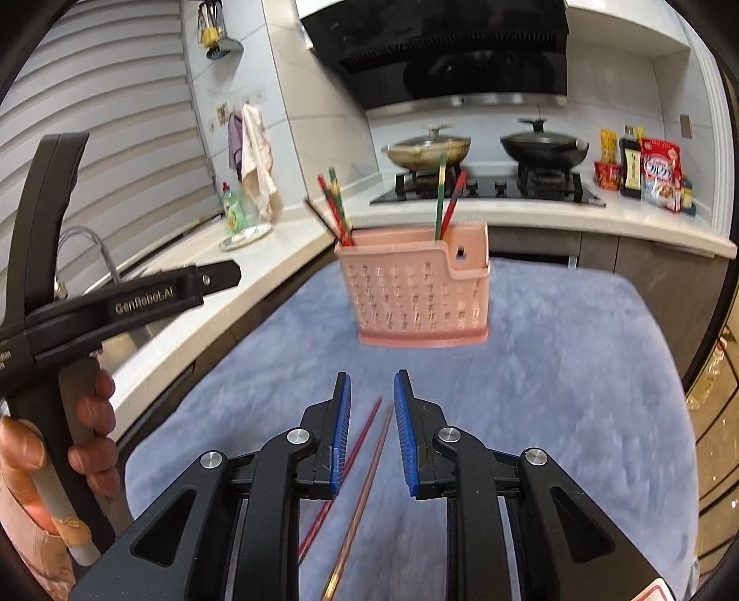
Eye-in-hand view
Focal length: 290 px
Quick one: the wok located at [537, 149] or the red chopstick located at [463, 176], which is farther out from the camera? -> wok
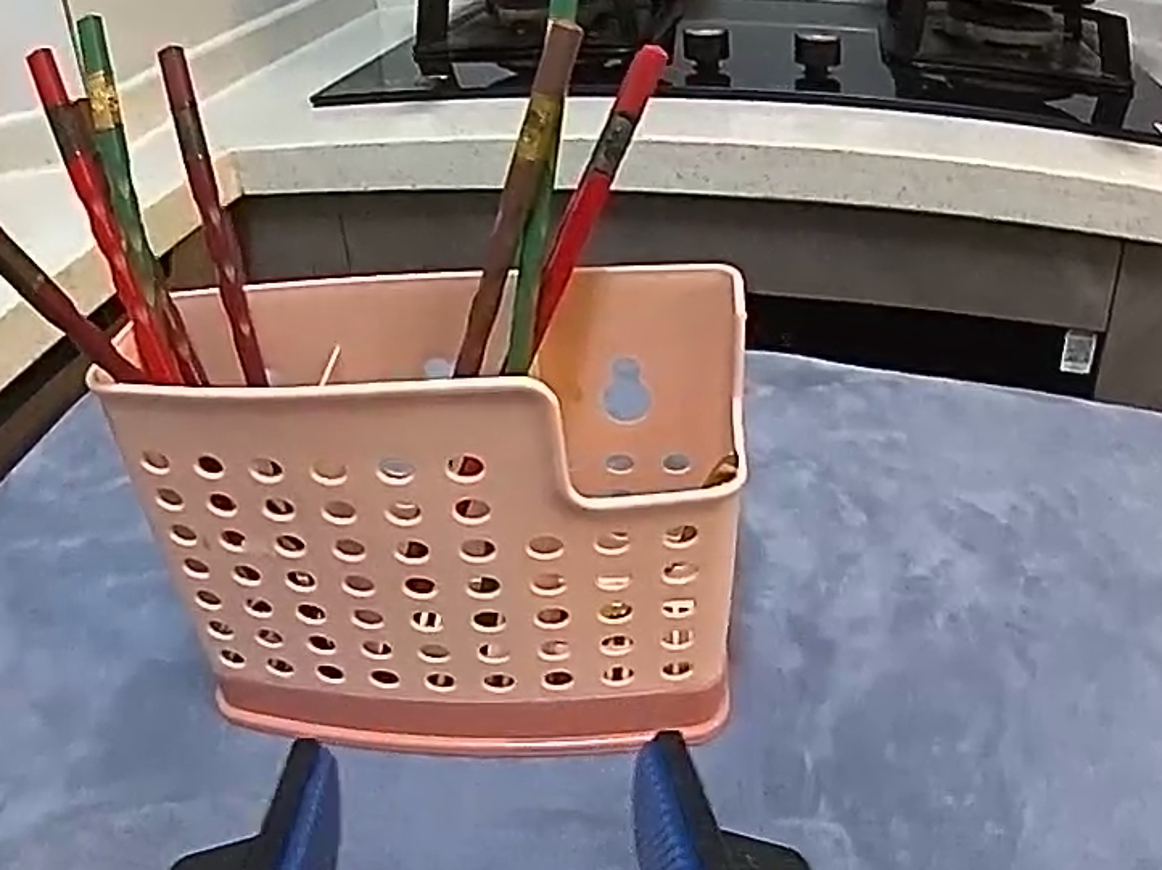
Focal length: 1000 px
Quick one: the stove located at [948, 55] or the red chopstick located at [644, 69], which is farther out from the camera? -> stove
